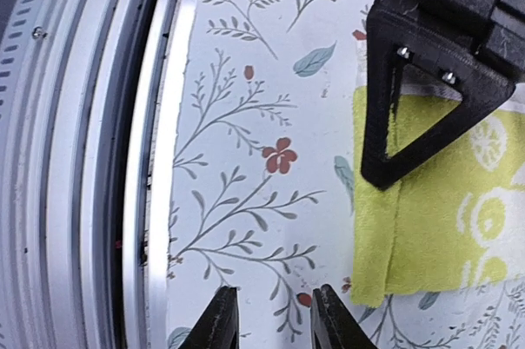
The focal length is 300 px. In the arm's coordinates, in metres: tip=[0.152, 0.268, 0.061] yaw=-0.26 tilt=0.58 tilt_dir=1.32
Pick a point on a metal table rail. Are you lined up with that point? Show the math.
Metal table rail: at (122, 157)
Where the gripper would land: (274, 260)
Gap right in the image ≈ -0.097 m
Gap up in the image ≈ 0.058 m
Image right, in the arm's axes = (cos(yaw), sin(yaw)) = (cos(-0.26), sin(-0.26)) = (0.966, -0.257)
Image up, in the arm's axes = (-sin(yaw), cos(yaw)) = (0.257, 0.966)
Move = gap right · image right + gap up · image up = -0.097 · (0.966, -0.257) + 0.058 · (0.257, 0.966) = (-0.079, 0.081) m
Target = tip + move = (0.152, 0.268) + (-0.079, 0.081) = (0.073, 0.349) m
Distance to move = √((-0.079)² + 0.081²) = 0.113 m
Lined up (within 0.02 m)? 0.113 ≥ 0.02, so no
